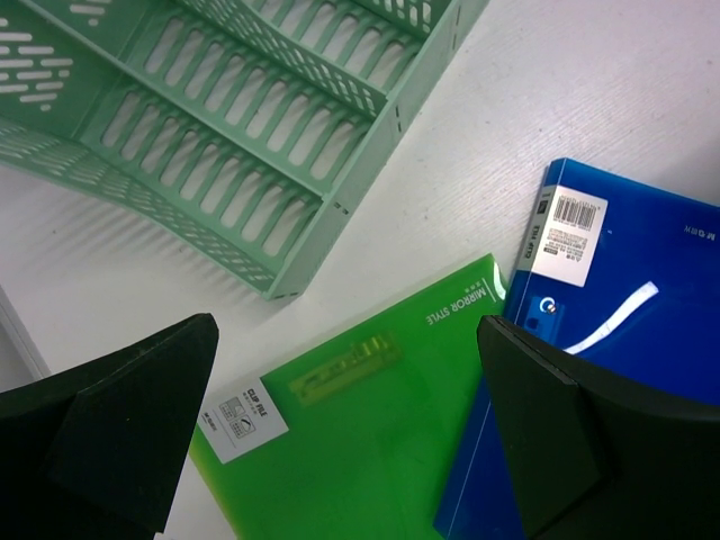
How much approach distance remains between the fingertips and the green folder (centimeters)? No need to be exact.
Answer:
7 cm
